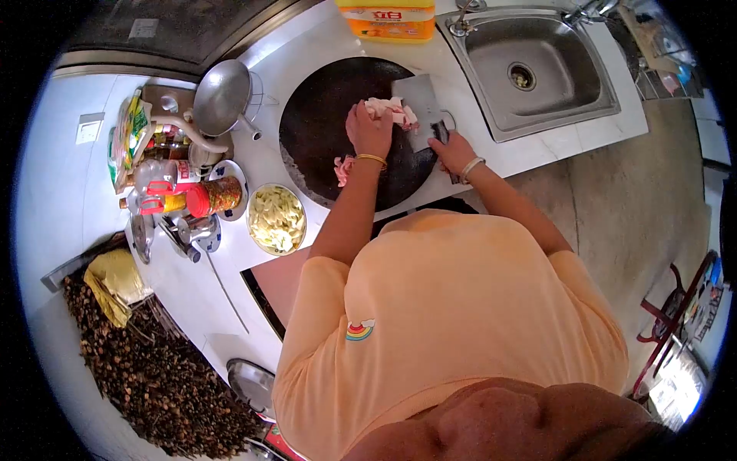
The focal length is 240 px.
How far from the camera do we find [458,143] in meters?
0.43

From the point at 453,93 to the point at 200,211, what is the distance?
693mm

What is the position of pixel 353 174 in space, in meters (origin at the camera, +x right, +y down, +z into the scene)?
(-0.045, -0.106, 0.427)

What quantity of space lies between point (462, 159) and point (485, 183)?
6.6 centimetres

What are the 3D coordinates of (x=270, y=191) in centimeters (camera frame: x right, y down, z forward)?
(-28.3, -10.8, 57.2)

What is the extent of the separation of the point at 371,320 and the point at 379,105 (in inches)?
16.65

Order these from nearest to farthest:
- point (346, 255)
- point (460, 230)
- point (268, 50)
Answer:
point (460, 230) → point (346, 255) → point (268, 50)

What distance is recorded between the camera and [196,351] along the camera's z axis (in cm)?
164.1

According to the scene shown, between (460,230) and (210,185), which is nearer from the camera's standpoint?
(460,230)

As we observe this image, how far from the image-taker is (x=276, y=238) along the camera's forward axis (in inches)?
23.01

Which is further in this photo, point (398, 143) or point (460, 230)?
point (398, 143)

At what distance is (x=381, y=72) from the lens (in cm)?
45.0

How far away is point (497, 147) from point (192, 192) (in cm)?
77.6

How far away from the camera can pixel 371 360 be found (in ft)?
0.60

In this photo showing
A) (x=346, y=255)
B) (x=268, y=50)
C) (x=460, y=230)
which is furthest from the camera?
(x=268, y=50)

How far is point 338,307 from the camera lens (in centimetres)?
27.5

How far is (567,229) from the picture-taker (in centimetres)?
120.7

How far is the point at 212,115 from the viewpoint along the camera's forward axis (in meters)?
0.47

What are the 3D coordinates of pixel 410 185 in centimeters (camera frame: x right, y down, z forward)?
(7.2, -10.4, 51.5)

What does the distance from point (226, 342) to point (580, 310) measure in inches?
50.44

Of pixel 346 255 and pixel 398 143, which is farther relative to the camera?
pixel 398 143

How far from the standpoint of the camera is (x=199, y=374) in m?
1.53

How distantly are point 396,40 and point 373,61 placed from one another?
0.08 metres
